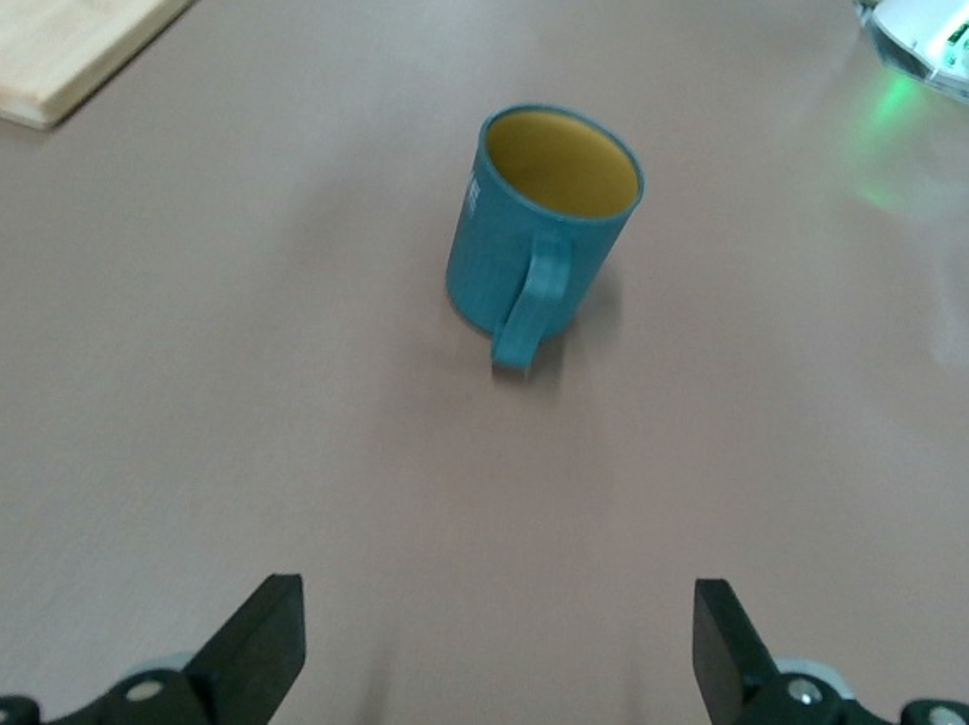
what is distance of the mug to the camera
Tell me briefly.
287 millimeters or so.
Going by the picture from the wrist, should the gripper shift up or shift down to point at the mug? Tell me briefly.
Up in the wrist-cam view.
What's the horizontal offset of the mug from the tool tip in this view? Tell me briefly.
Roughly 8 millimeters to the right for the mug.
